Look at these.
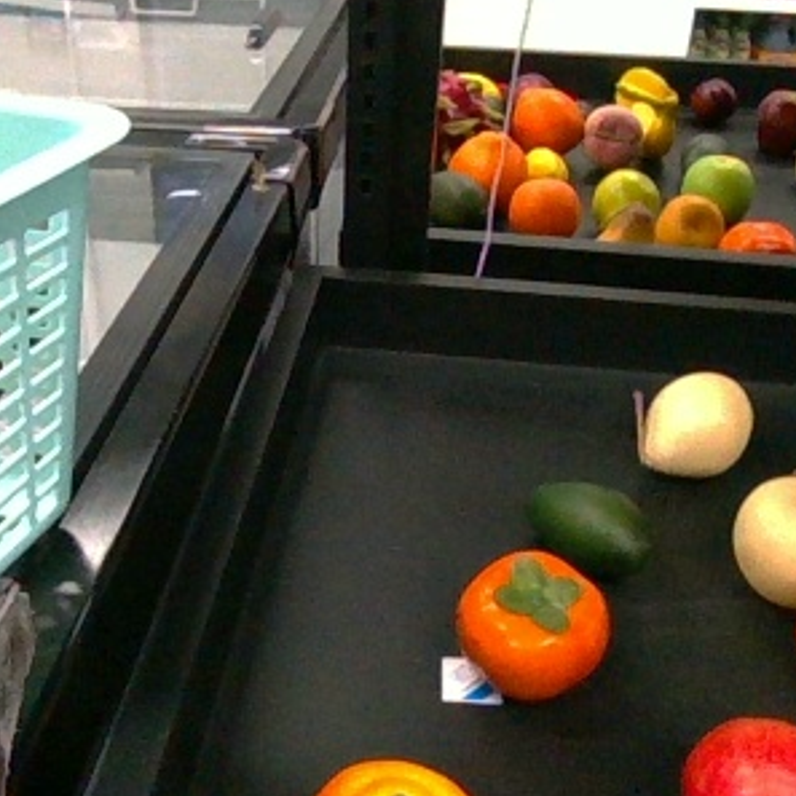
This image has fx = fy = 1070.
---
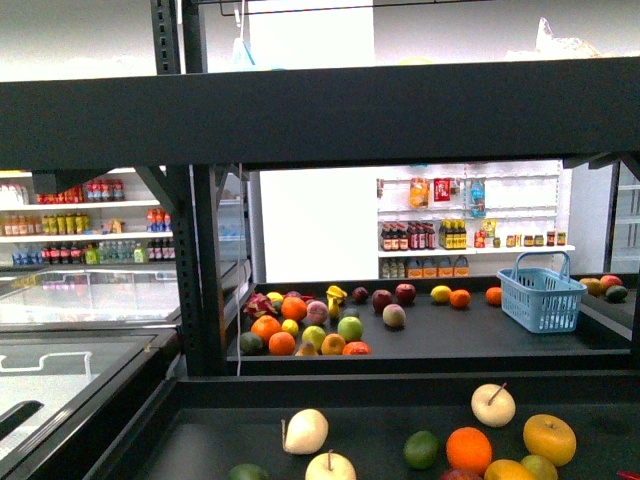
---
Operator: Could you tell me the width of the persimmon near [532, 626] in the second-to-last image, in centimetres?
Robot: 8.6 cm
